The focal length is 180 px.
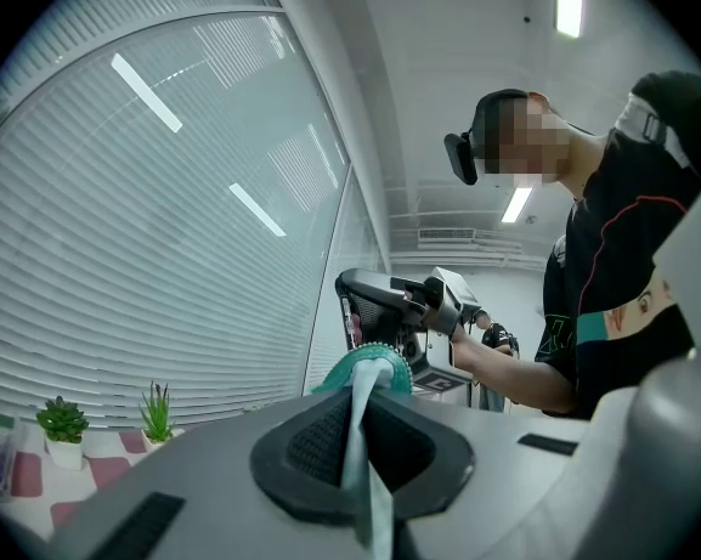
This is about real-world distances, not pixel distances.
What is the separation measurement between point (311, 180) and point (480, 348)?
3.012 ft

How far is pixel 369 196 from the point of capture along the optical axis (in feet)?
5.597

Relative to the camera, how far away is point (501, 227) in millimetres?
2508

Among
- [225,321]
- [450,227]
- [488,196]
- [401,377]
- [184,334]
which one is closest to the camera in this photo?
[401,377]

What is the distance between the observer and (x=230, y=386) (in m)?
0.413

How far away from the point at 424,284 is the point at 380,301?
0.060 meters

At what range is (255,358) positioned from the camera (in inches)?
20.27

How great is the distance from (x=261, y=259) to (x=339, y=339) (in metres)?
0.726

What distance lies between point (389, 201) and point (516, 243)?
2.363 metres

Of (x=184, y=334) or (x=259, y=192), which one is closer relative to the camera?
(x=184, y=334)

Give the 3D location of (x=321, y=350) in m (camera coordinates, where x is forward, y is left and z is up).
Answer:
(0.875, 0.147, -0.354)

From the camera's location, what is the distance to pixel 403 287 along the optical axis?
204mm

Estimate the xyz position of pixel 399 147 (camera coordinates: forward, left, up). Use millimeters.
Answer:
(1942, -582, 1612)

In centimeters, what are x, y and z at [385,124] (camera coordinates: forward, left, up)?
(174.6, -39.7, 178.1)

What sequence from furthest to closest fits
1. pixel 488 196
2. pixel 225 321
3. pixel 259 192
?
1. pixel 488 196
2. pixel 259 192
3. pixel 225 321

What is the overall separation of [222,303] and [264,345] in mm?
211

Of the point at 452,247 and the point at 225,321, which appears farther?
the point at 452,247

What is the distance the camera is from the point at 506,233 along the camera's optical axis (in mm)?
2565

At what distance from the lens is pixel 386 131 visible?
181.2cm

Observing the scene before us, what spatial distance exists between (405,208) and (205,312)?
284.0cm

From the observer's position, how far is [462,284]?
237 mm

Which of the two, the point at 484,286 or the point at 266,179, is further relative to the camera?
the point at 484,286

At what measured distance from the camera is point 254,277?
531 mm
